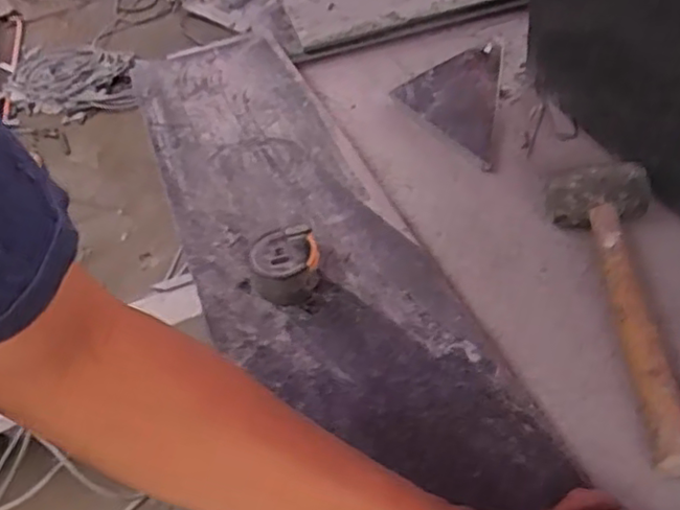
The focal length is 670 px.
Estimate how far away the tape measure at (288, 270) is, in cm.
63.6
